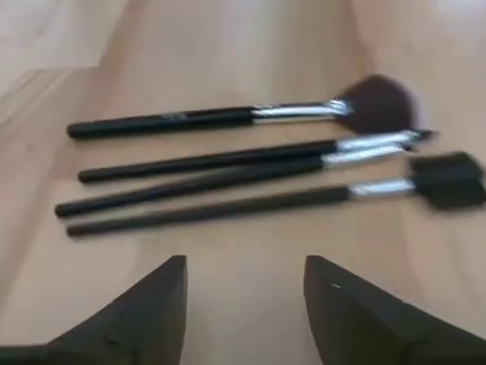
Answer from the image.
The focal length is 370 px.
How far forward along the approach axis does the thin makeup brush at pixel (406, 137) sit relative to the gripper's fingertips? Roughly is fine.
5 centimeters
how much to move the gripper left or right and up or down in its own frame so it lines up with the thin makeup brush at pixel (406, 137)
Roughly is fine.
right: 7 centimeters; up: 3 centimeters
